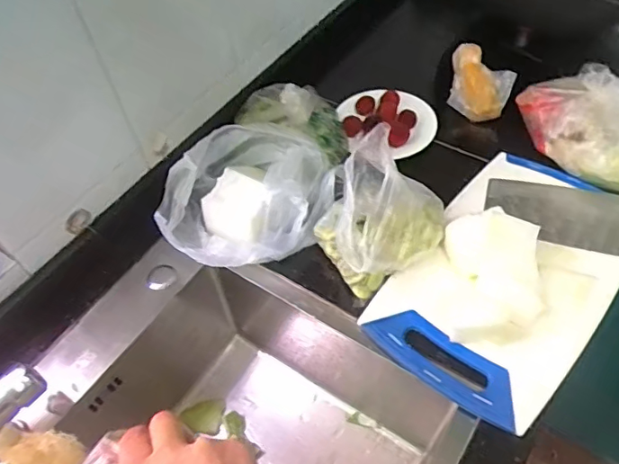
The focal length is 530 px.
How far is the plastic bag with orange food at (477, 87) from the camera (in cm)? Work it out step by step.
Opposite edges: (452, 55), (509, 97)
Real size ≈ 10.6 cm
Apparent size = sqrt((509 - 452)^2 + (97 - 55)^2) = 71 px
Depth = focal length * real size / apparent size = 530 * 10.6 / 71 = 79.1 cm
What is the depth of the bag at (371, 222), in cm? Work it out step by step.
Opposite edges: (354, 141), (433, 251)
Real size ≈ 15.8 cm
Apparent size = sqrt((433 - 354)^2 + (251 - 141)^2) = 135 px
Depth = focal length * real size / apparent size = 530 * 15.8 / 135 = 62.0 cm
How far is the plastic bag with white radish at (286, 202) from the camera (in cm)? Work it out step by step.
Opposite edges: (163, 195), (335, 195)
Real size ≈ 22.2 cm
Apparent size = 335 - 163 = 172 px
Depth = focal length * real size / apparent size = 530 * 22.2 / 172 = 68.4 cm
